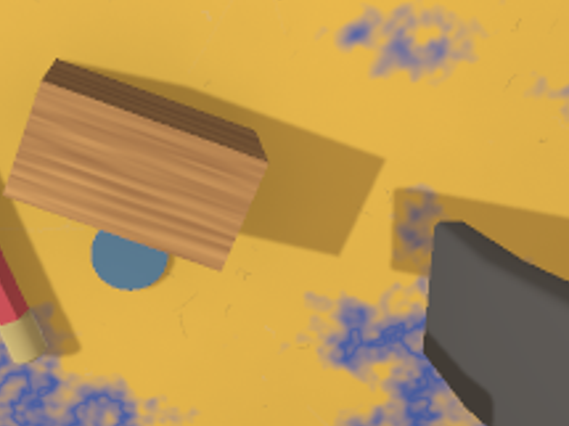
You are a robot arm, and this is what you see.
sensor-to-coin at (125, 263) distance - 23.2 cm
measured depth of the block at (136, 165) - 19.4 cm
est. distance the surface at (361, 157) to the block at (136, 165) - 6.9 cm
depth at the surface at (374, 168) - 23.4 cm
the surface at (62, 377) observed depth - 24.5 cm
